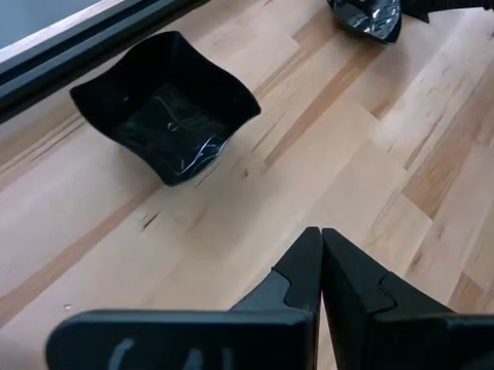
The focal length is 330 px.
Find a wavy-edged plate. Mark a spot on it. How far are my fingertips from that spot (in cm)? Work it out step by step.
Where the fingertips would meet: pixel (326, 246), depth ≈ 11.0 cm
Wavy-edged plate: pixel (165, 103), depth ≈ 24.3 cm
Forward = object depth − fingertip depth = 24.3 − 11.0 = 13.3 cm
Right of the fingertips ≈ -10.5 cm
Down from the fingertips ≈ -8.1 cm
Distance = √(forward² + right² + down²) = √(13.3² + (-10.5)² + (-8.1)²) = 18.8 cm
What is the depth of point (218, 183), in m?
0.24
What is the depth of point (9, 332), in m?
0.17
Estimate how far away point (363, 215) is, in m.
0.27
